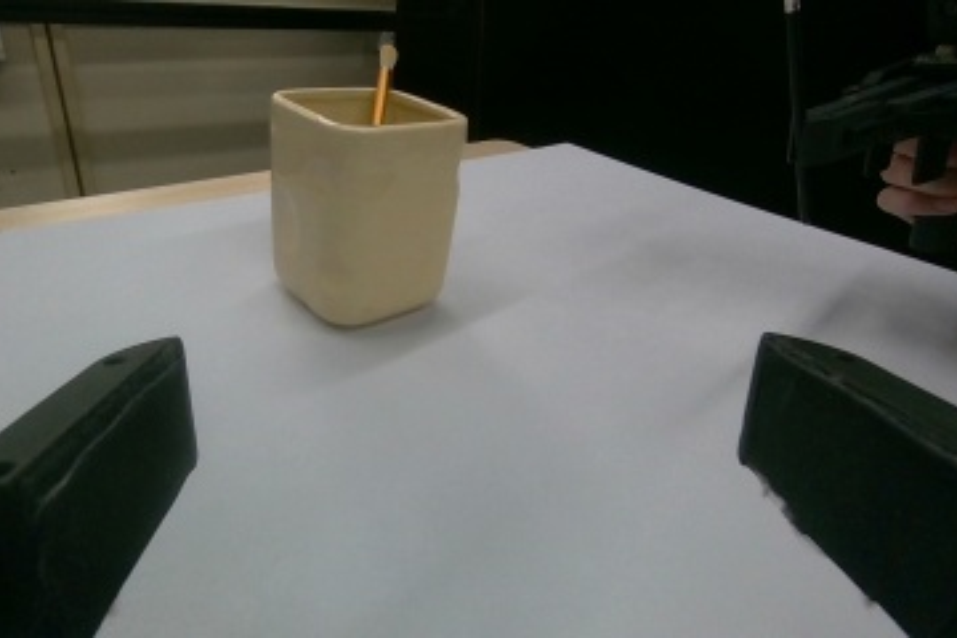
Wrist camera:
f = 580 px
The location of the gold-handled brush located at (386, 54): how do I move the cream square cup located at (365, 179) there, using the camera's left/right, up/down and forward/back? Right: 0.7 centimeters / up: 8.7 centimeters / forward: 6.4 centimeters
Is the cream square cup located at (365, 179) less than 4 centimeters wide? No
